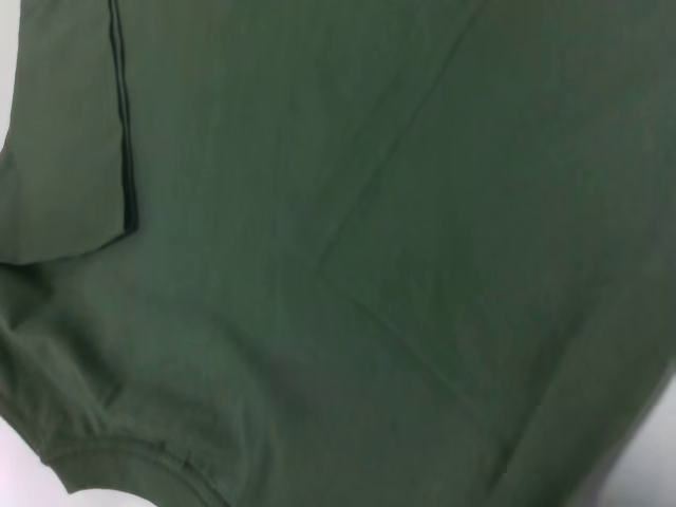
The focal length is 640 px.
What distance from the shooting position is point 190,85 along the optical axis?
0.345 meters

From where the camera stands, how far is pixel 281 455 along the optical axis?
0.905ft

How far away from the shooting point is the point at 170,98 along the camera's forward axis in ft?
1.162

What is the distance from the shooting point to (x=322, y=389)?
26.5cm

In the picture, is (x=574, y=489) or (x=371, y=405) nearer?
(x=574, y=489)

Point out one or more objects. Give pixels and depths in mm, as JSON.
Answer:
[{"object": "folded sleeve hem", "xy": [121, 117], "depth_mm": 381}]

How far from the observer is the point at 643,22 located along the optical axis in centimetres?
19.6

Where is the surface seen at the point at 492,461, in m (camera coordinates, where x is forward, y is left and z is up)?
(0.217, -0.050, -0.069)

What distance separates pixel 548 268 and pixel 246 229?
5.88 inches

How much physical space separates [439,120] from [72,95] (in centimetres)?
28.1

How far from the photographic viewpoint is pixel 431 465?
0.230 meters

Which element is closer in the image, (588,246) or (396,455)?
(588,246)

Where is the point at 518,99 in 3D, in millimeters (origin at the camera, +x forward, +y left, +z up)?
(220, -60, 53)

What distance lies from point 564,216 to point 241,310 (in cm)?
15.7

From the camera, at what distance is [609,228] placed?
197 mm

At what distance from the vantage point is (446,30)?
24.2cm

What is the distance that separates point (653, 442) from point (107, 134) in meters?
0.332
